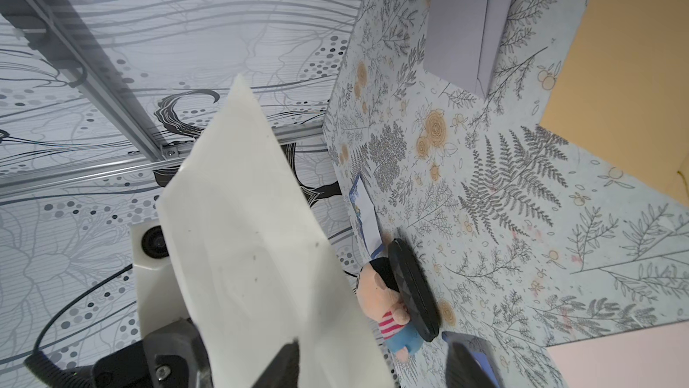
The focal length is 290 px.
Relative to where the gripper currently aims, the envelope at (x=249, y=239) lies 5.3 cm left and 1.6 cm up.
The envelope at (x=249, y=239) lies ahead of the gripper tips, along the gripper axis, by 3.9 cm.
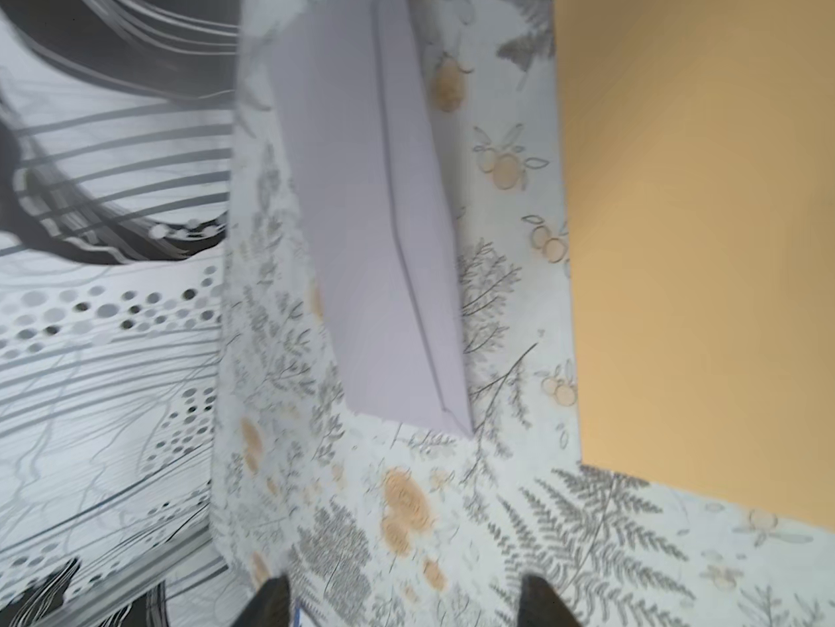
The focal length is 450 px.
Relative to where the gripper currently aims, the lavender-grey envelope lies 1.6 cm left and 3.4 cm up.
The lavender-grey envelope lies ahead of the gripper tips, along the gripper axis, by 18.6 cm.
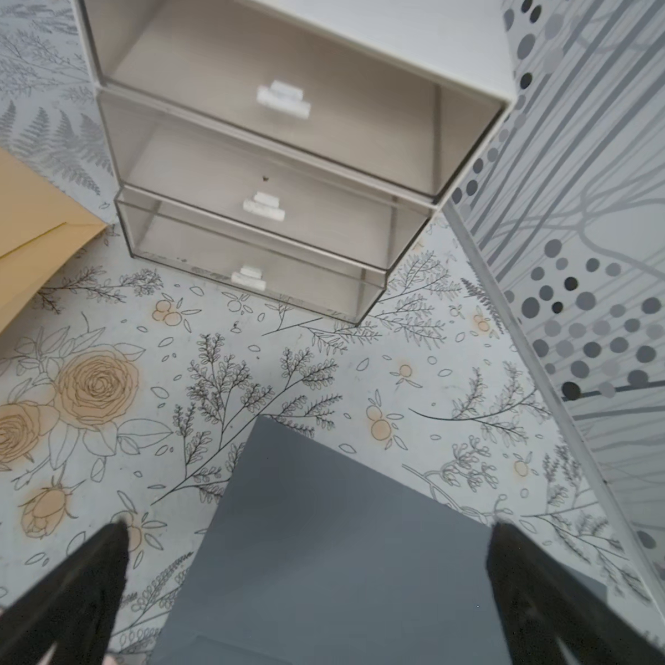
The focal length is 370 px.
Relative to where the gripper currently aims, the dark grey envelope at (x=334, y=593) lies 1.2 cm right and 9.5 cm down.
The dark grey envelope at (x=334, y=593) lies ahead of the gripper tips, along the gripper axis, by 4.4 cm.
